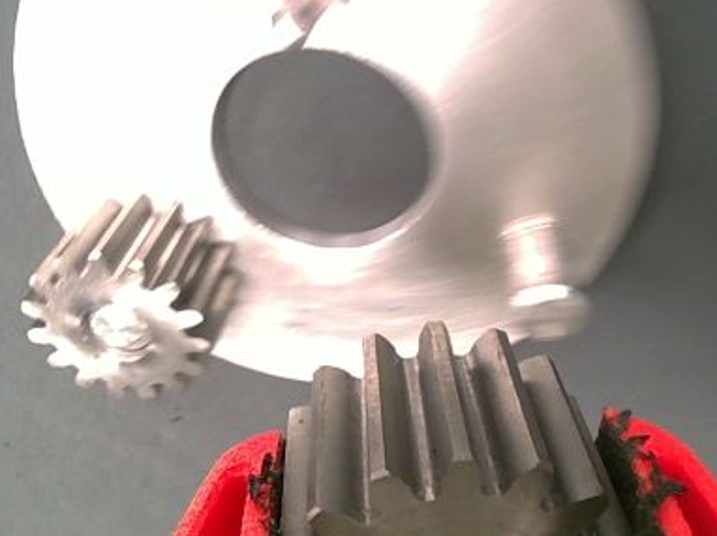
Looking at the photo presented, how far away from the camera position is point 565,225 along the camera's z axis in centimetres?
16.2

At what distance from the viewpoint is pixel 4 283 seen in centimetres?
20.0

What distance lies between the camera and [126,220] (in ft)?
0.52

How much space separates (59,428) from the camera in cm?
23.1

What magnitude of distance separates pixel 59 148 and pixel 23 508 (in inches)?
6.00

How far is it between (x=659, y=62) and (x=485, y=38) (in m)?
0.04

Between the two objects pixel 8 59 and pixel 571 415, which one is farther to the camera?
pixel 8 59

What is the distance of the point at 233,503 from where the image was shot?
3.28 inches

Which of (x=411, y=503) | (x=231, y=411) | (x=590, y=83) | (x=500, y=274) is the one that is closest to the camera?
(x=411, y=503)

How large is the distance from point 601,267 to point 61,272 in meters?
0.12

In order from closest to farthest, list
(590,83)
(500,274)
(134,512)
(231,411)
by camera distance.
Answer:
(590,83) → (500,274) → (231,411) → (134,512)

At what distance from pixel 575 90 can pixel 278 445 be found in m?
0.10

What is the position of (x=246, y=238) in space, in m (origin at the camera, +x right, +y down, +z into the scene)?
(-0.027, -0.007, 0.174)

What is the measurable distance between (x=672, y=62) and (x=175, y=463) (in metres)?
0.18

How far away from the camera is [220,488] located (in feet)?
0.27

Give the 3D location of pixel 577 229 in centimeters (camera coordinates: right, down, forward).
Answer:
(5.0, -0.9, 16.3)

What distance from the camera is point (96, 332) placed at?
0.530 ft

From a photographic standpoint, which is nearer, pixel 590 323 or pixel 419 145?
pixel 419 145

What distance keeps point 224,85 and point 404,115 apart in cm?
3.9

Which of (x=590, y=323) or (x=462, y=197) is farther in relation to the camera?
(x=590, y=323)

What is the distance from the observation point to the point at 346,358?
191 millimetres

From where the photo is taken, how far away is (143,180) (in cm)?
16.8

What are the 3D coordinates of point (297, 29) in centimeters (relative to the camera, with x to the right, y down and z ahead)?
(-1.0, -3.9, 11.7)
